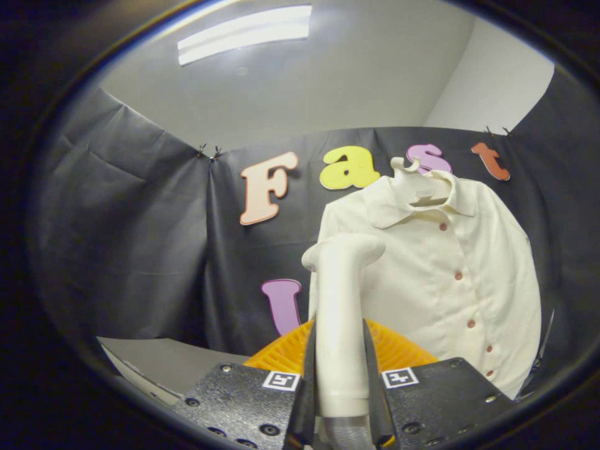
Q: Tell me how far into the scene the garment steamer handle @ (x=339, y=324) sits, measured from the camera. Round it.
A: About 11 cm
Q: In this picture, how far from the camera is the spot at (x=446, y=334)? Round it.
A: About 20 cm
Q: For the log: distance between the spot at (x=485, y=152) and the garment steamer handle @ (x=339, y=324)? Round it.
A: About 120 cm
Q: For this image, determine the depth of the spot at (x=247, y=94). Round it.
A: About 160 cm
